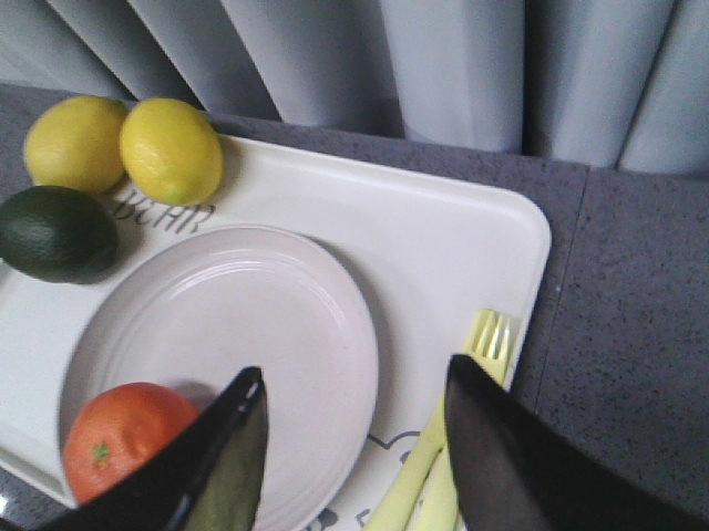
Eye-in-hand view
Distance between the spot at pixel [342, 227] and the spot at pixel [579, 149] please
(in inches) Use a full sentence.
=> The distance of the spot at pixel [342, 227] from the spot at pixel [579, 149] is about 6.1 inches.
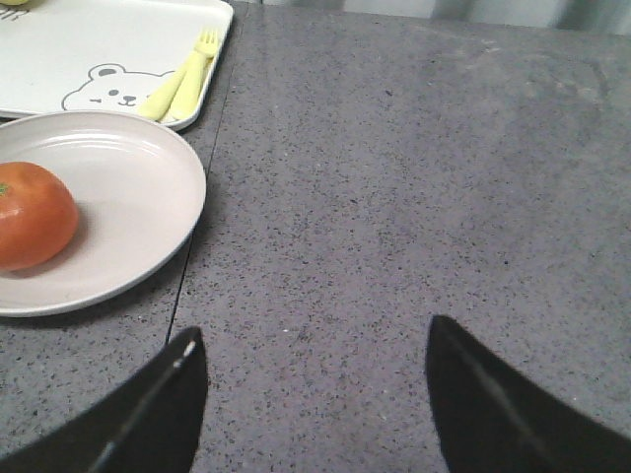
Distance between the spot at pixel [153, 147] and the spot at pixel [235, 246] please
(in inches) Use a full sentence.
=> The distance of the spot at pixel [153, 147] from the spot at pixel [235, 246] is about 4.8 inches.
